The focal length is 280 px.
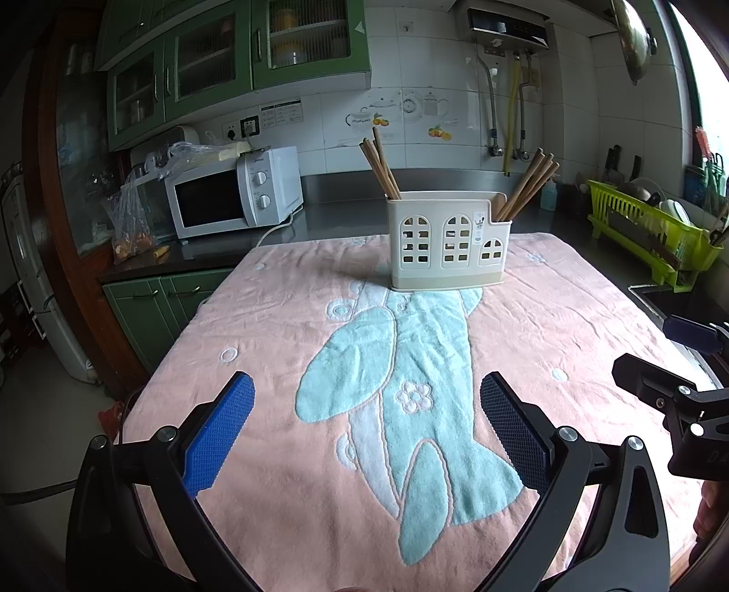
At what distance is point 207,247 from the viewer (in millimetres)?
787

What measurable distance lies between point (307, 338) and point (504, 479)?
0.909 feet

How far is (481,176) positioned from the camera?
107.1 centimetres

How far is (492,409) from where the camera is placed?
100 millimetres

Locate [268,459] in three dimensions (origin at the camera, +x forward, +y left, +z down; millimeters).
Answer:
(207, 87, 146)

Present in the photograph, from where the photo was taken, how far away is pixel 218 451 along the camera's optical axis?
0.245 feet

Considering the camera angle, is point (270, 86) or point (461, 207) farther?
point (270, 86)

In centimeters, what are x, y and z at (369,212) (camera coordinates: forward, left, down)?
(92.7, -0.8, -27.8)

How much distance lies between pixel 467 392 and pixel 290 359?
0.203 m

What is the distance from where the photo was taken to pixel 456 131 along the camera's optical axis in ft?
3.254

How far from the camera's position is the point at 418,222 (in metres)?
0.382

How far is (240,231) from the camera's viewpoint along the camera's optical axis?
2.864 ft

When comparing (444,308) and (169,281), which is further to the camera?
(169,281)

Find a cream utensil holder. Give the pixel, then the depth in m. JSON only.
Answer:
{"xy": [449, 241], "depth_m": 0.394}

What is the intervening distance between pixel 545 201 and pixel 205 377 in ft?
4.073

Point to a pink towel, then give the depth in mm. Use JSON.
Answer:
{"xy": [569, 318], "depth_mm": 339}

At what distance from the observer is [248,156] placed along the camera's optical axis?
2.355 ft

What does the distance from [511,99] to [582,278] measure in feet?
2.987

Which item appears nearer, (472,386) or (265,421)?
(265,421)
